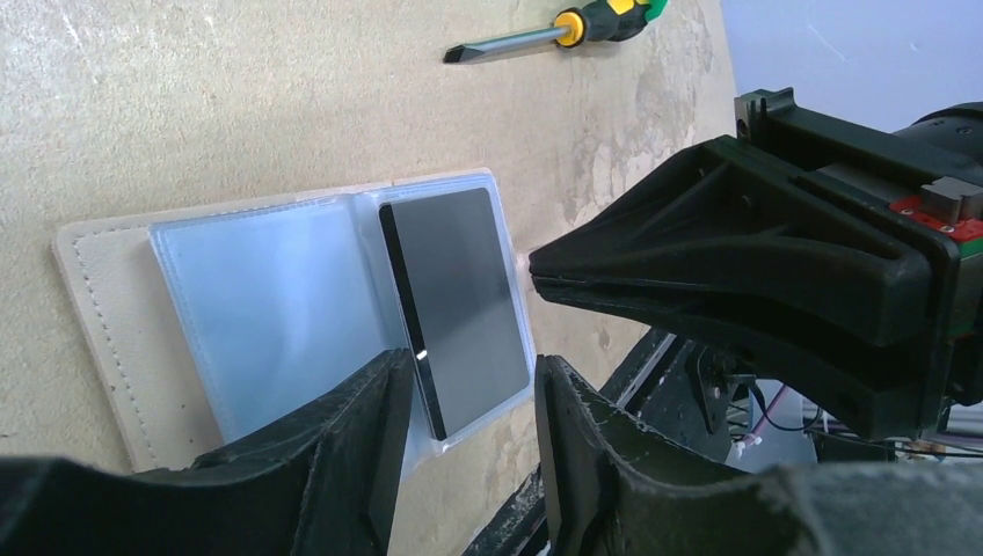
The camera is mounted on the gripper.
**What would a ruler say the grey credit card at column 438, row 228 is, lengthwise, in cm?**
8.5 cm

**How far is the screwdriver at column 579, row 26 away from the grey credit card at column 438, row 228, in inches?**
6.5 in

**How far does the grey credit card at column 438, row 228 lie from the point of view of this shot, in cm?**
18.1 cm

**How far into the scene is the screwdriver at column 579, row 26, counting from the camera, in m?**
0.273 m

